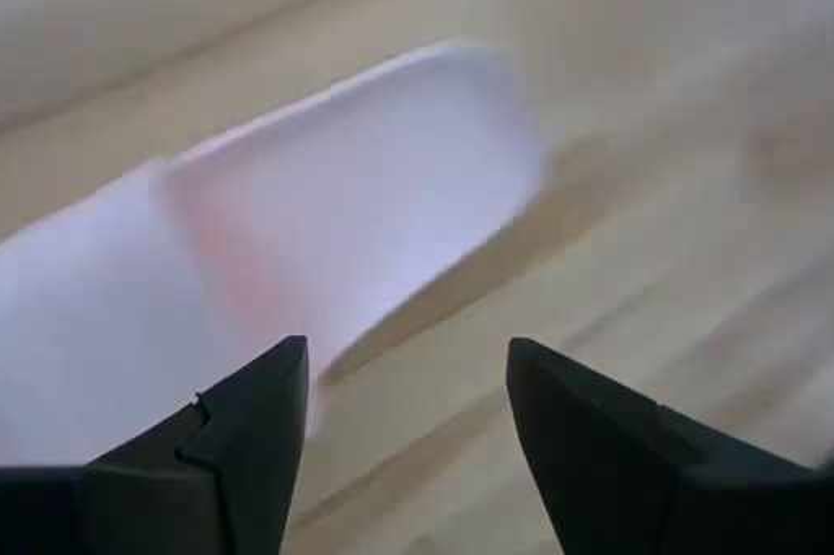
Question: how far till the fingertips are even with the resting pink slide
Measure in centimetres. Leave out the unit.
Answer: 7.8

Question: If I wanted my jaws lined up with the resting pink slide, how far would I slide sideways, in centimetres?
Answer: 4.3 to the left

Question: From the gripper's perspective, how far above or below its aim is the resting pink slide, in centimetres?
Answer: 0.3 up

